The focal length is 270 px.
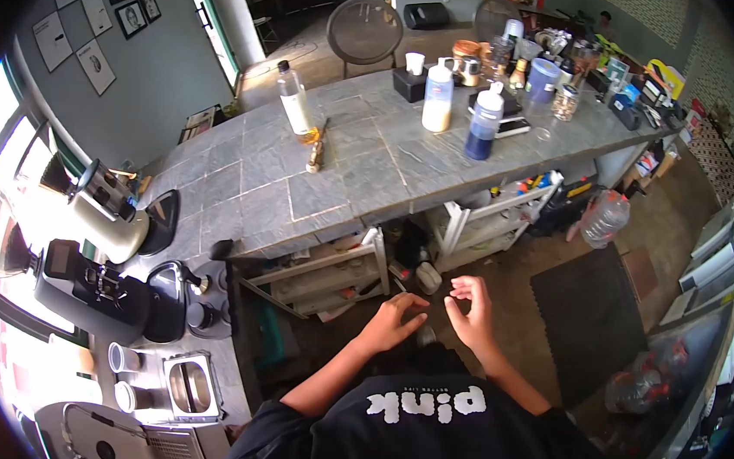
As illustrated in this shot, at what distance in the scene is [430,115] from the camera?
71.0 cm

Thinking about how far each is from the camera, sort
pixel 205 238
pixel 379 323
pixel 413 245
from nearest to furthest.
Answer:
pixel 379 323 → pixel 205 238 → pixel 413 245

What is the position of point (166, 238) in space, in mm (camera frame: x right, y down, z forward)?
(-656, 29, 683)

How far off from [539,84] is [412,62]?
523mm

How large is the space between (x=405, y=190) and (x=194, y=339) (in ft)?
2.173

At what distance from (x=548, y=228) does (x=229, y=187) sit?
4.903ft

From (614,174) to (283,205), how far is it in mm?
1805

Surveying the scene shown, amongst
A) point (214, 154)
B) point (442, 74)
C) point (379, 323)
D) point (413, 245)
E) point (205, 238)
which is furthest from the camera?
point (413, 245)

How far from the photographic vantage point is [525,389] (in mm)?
301

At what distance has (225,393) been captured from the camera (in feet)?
1.506

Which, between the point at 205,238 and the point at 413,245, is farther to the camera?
the point at 413,245

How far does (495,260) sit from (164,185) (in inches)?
68.75

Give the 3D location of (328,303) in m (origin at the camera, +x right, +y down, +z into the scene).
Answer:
(-0.201, 0.386, 1.342)

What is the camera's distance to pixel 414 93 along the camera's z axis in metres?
0.814

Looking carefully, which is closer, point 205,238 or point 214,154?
point 205,238

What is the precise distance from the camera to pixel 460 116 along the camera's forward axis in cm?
78.6

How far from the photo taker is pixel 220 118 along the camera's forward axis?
4.676 feet

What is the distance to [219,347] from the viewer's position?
0.511 meters

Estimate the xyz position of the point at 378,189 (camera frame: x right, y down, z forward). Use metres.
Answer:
(0.028, -0.100, 0.663)

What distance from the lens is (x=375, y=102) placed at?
832 millimetres

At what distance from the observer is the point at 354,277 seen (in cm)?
116.2

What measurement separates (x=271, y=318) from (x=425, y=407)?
3.236ft
